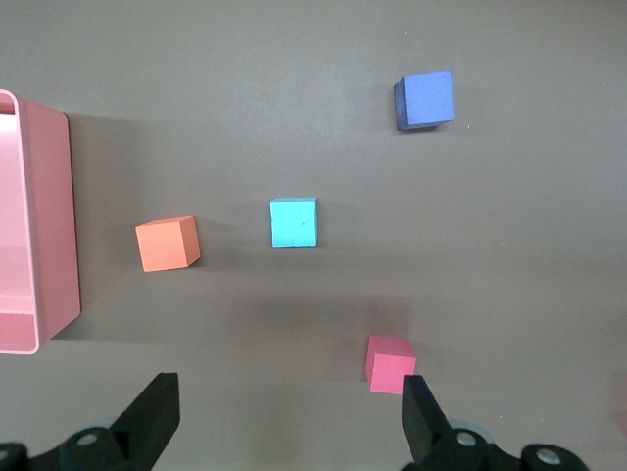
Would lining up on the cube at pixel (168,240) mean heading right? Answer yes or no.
No.
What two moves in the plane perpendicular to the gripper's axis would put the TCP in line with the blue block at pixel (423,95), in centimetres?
Go 14.2 cm to the right and 21.3 cm up.
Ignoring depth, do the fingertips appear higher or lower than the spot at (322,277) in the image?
In the image, the fingertips appear lower than the spot at (322,277).
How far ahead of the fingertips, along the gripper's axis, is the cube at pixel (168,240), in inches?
13.3 in.
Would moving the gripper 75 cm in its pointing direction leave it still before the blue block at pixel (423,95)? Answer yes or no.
No.
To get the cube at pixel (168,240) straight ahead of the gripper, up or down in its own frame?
To aim directly at the cube at pixel (168,240), the end effector must shift, in its own frame, up.
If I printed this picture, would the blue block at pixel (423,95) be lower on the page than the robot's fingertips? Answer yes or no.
No.
